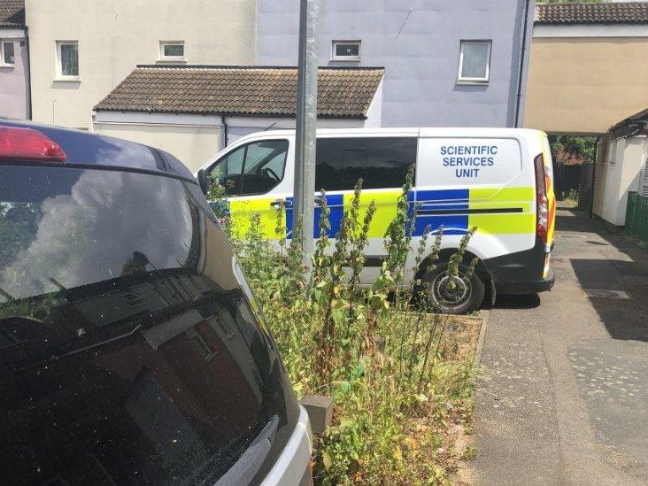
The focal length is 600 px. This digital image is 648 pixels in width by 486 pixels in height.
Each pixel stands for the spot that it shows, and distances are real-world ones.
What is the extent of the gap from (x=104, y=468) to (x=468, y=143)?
6560 mm

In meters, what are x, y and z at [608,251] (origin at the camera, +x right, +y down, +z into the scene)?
(6.10, 0.19, 12.73)

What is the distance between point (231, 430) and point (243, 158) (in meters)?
6.37

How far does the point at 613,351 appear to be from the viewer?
5916 mm

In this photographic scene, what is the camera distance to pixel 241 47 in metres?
19.1

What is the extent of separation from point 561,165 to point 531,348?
105ft

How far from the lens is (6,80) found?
21.2 metres

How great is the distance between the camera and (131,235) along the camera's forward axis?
1415mm

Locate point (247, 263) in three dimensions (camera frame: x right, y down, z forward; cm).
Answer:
(-59, 16, 459)

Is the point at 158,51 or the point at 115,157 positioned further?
the point at 158,51

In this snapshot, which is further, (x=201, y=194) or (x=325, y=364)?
(x=325, y=364)

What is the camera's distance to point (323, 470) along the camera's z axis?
10.3 ft

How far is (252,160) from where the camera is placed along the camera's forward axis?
7460 millimetres

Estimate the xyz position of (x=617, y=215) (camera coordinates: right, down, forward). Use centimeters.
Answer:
(857, -80, 1734)

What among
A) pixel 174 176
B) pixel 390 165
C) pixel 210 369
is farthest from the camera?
pixel 390 165

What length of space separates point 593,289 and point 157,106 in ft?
38.2

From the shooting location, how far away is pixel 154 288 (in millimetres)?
1399

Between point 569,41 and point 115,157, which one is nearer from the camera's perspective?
point 115,157

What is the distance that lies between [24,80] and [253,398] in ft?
75.1

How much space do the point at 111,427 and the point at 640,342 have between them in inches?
251

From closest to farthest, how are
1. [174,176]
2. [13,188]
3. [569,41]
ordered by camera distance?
[13,188] < [174,176] < [569,41]

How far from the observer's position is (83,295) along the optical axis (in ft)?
4.03

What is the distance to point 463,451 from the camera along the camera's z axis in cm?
383
